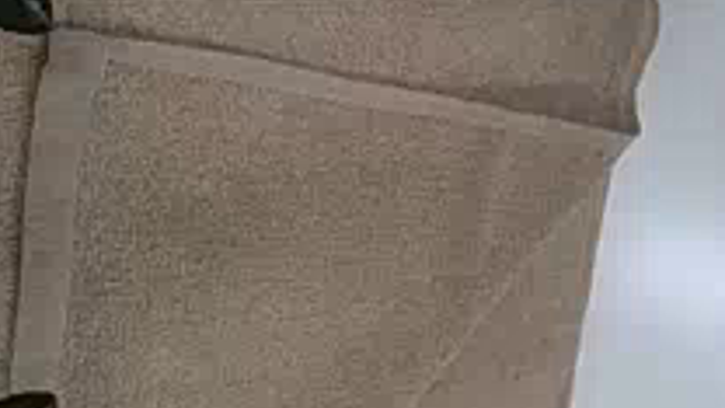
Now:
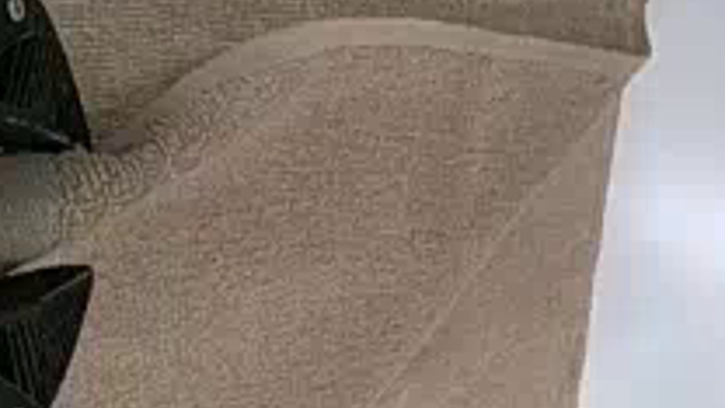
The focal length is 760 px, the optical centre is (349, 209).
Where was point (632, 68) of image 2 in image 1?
[624, 144]
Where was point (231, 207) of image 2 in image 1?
[285, 252]
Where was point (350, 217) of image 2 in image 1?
[381, 264]
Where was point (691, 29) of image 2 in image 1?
[674, 109]
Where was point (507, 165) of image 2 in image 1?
[514, 223]
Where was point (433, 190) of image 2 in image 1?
[451, 242]
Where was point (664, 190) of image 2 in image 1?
[646, 248]
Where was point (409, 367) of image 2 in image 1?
[421, 398]
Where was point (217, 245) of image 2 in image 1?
[271, 284]
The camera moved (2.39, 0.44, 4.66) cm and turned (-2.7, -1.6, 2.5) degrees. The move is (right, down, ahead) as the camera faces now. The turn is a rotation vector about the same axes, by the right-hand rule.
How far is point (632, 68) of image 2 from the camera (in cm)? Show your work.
Same point in image 1: (624, 144)
Lens distortion: small
Corrected for the turn = (624, 144) rotated by (2.7, 1.6, -2.5) degrees = (646, 94)
Parallax in y = 94 - 68 = 26 px
Pixels from centre = 94 - 209 = -115 px
Depth = (focal length × move down - pixels from centre × move ahead) / parallax = (760 × 0.44 - (-115) × 4.66) / 26 = (334.4 - (-535.9)) / 26 = 870.3 / 26 = 33.5 cm
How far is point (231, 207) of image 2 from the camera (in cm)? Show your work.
Same point in image 1: (285, 252)
Lens distortion: small
Corrected for the turn = (285, 252) rotated by (2.7, 1.6, -2.5) degrees = (308, 218)
Parallax in x = 308 - 231 = 77 px
Pixels from centre = 308 - 349 = -41 px
Depth = (focal length × move right - pixels from centre × move ahead) / parallax = (760 × 2.39 - (-41) × 4.66) / 77 = (1816.4 - (-191.06)) / 77 = 2007.46 / 77 = 26.1 cm
